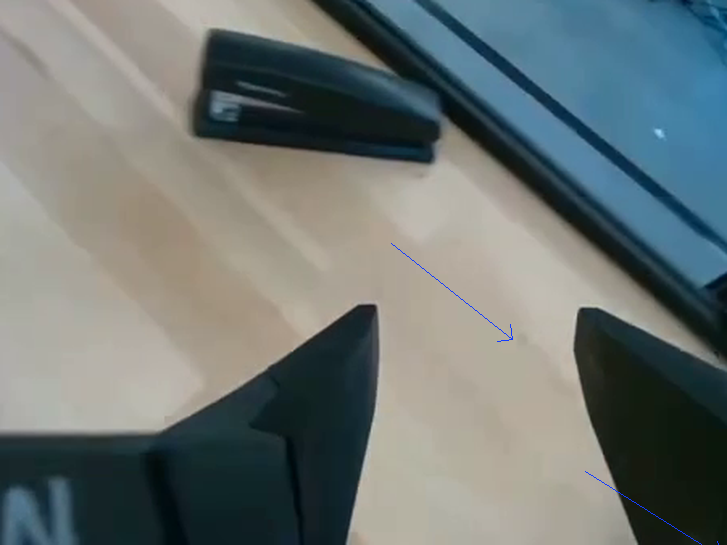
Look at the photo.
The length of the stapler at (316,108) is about 14.3 cm.
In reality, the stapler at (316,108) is 5.9 cm wide.
